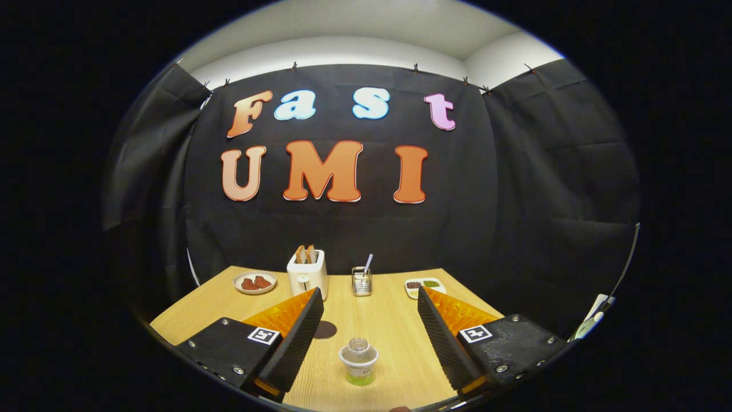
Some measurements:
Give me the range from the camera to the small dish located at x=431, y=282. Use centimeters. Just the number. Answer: 67
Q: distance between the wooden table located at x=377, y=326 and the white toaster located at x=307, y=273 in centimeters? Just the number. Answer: 28
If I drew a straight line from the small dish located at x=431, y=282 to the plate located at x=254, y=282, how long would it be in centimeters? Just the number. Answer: 73
